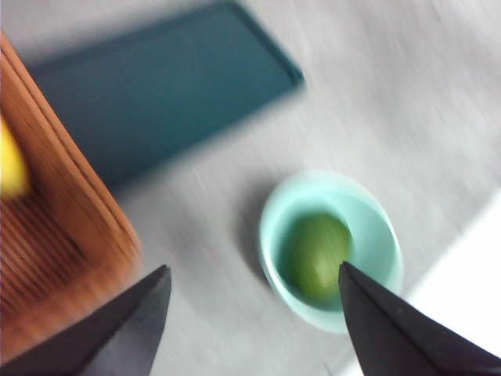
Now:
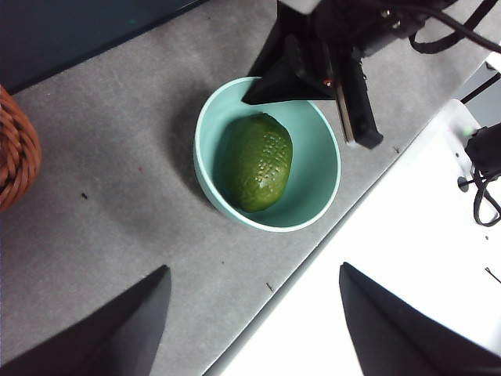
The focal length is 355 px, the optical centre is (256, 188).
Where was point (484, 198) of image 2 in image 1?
out of view
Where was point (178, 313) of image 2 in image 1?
out of view
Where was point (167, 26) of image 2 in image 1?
[239, 125]
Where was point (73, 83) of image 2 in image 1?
[161, 177]
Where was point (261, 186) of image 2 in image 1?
[320, 277]
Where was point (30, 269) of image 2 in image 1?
hidden
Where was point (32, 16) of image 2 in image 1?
[133, 123]
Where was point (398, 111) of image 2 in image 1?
[460, 195]
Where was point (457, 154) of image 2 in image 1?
out of view
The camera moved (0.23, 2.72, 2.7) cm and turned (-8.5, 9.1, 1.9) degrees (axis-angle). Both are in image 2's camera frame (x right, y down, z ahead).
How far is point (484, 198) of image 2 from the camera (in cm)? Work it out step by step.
In image 1: out of view, so can't triangulate
Depth ≈ 44.9 cm
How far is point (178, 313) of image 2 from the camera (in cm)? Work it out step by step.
In image 1: out of view, so can't triangulate
Depth ≈ 25.9 cm
